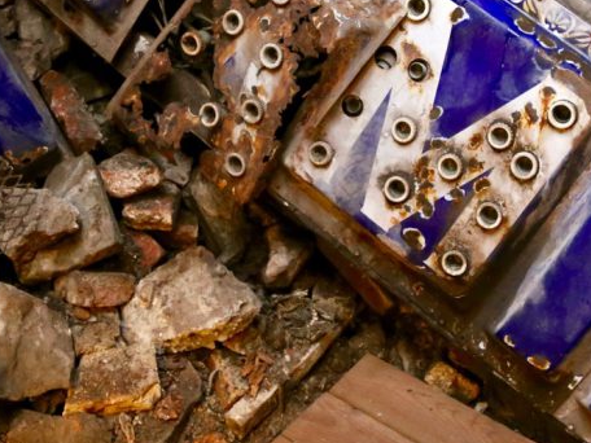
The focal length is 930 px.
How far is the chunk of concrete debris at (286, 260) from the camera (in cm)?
291.6
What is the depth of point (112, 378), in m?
2.623
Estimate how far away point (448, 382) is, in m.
2.830
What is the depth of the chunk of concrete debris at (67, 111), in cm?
306.8
